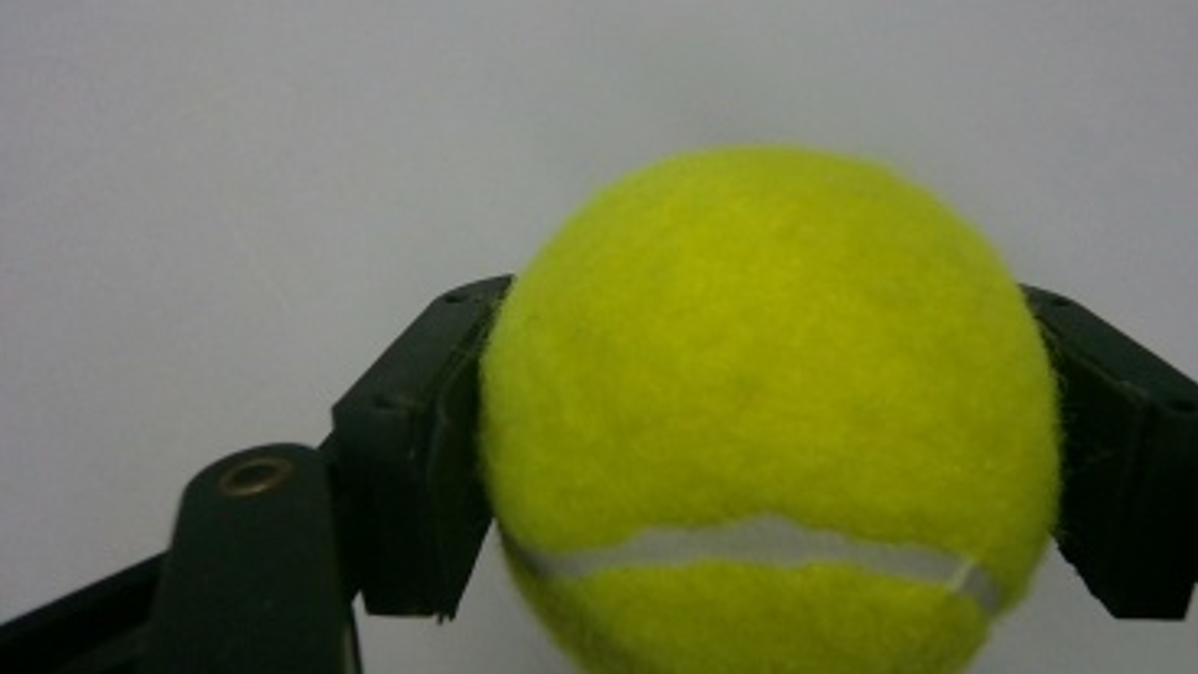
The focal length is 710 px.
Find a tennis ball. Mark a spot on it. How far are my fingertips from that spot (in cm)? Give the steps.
Where the fingertips would meet: pixel (744, 323), depth ≈ 11.2 cm
Tennis ball: pixel (769, 434), depth ≈ 6.1 cm
Ahead = object depth - fingertip depth = 6.1 - 11.2 = -5.1 cm
Right of the fingertips ≈ -0.2 cm
Down from the fingertips ≈ 0.6 cm
Distance = √(ahead² + right² + down²) = √((-5.1)² + (-0.2)² + 0.6²) = 5.1 cm
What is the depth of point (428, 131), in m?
0.162
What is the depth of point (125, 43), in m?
0.170
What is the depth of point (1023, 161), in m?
0.162
